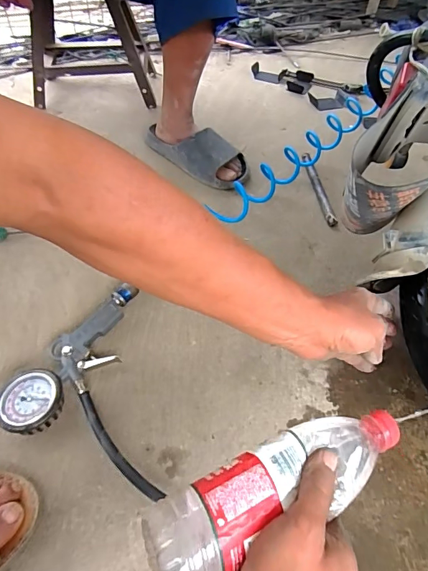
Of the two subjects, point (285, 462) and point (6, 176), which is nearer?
point (6, 176)

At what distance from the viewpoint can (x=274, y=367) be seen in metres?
0.58

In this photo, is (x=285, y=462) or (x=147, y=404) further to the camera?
(x=147, y=404)

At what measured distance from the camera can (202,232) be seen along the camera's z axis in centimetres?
29.1

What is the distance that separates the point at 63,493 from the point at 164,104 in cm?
64.9

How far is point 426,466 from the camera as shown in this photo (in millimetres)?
500

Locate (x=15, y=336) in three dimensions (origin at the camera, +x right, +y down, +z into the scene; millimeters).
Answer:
(-273, 64, 614)

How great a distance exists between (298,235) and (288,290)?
1.292ft

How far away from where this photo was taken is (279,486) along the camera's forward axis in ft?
1.04

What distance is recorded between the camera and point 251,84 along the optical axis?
41.06 inches

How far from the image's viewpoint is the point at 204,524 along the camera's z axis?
30.6cm

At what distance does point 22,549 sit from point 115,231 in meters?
0.38

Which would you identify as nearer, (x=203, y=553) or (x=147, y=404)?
(x=203, y=553)

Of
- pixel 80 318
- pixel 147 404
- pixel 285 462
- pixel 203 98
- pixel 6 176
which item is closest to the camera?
pixel 6 176

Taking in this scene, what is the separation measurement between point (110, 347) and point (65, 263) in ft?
0.58

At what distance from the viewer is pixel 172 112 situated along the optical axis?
0.77 metres

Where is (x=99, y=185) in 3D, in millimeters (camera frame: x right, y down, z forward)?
(-69, -62, 248)

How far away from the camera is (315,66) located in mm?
1136

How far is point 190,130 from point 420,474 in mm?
682

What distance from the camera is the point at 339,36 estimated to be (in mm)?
1250

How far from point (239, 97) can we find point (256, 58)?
9.07 inches

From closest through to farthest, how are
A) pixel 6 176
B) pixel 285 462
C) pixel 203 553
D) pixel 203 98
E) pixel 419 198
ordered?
pixel 6 176 → pixel 203 553 → pixel 285 462 → pixel 419 198 → pixel 203 98

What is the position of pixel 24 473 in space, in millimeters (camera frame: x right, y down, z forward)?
(-207, 201, 511)
